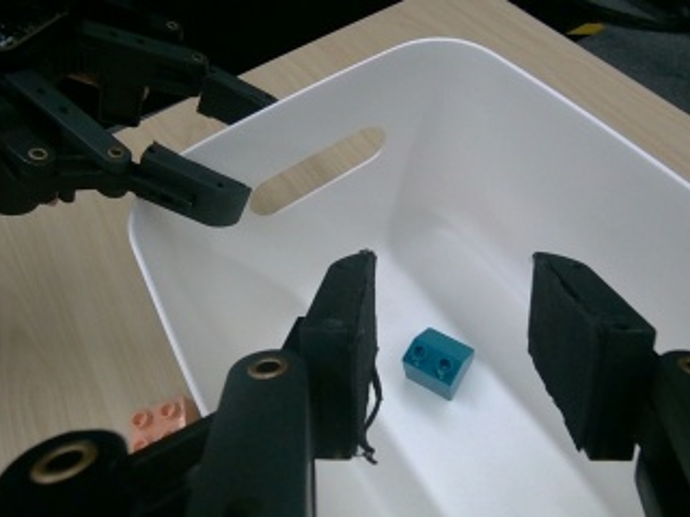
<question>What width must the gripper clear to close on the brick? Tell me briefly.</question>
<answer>I'd say 35 millimeters.</answer>
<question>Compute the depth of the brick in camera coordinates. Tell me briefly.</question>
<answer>About 261 millimeters.</answer>
